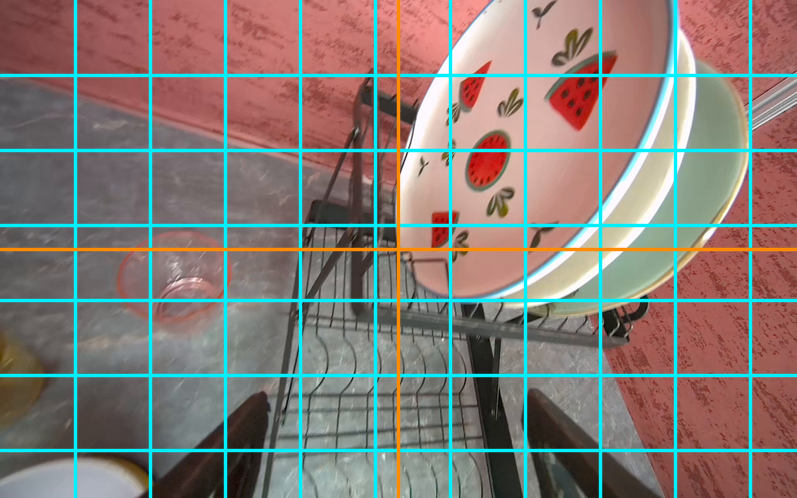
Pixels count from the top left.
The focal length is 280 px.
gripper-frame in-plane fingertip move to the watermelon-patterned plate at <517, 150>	Right 76 millimeters, then up 61 millimeters.
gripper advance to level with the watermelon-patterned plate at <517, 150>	114 millimeters.
